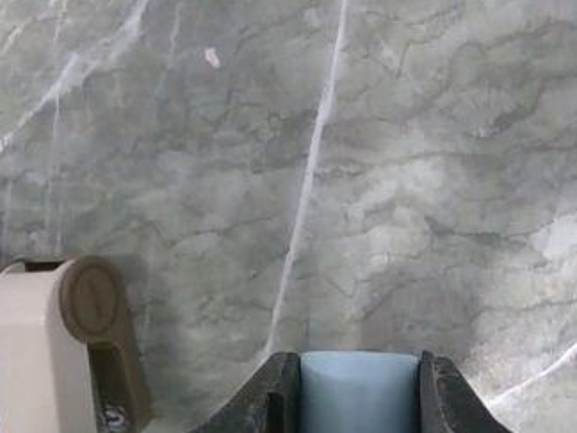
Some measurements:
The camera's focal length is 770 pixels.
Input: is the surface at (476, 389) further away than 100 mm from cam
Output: Yes
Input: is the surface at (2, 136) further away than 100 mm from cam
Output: Yes
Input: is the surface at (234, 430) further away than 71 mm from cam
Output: Yes
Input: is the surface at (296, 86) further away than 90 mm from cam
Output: Yes
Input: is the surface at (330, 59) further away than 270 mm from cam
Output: No
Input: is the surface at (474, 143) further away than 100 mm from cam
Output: Yes
